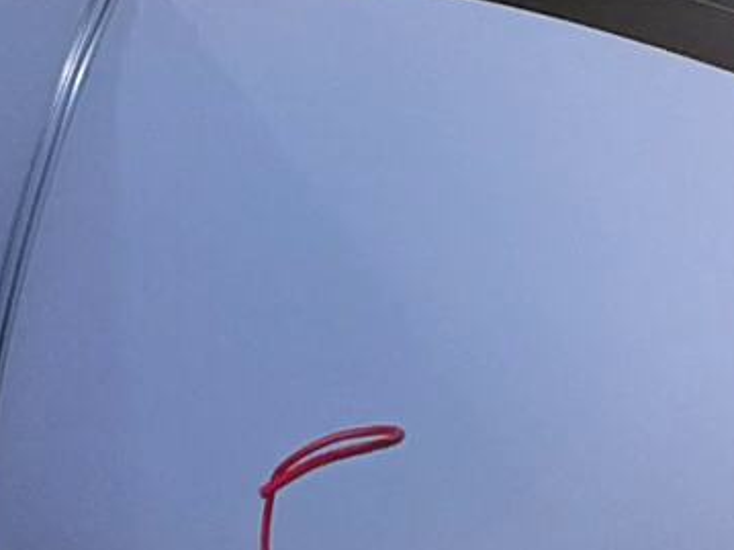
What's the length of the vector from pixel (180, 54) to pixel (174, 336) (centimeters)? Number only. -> 34.4
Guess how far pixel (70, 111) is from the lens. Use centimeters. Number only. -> 90.1
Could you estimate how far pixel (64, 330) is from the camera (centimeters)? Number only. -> 87.0
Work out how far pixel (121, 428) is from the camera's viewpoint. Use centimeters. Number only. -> 80.4
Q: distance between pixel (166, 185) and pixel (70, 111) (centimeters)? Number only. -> 24.0
